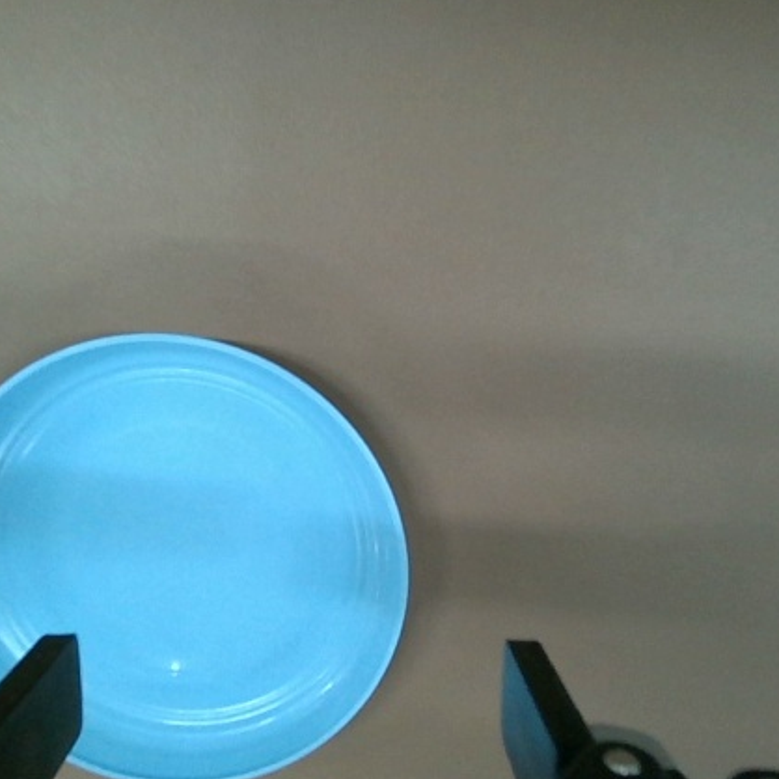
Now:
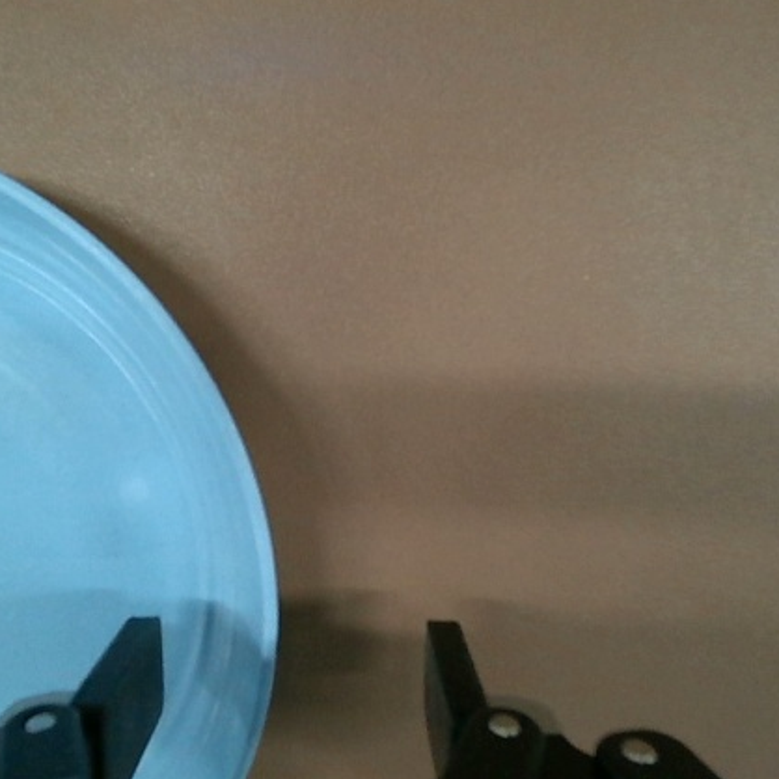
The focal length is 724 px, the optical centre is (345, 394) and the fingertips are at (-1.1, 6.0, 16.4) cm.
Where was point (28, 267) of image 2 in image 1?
[259, 392]
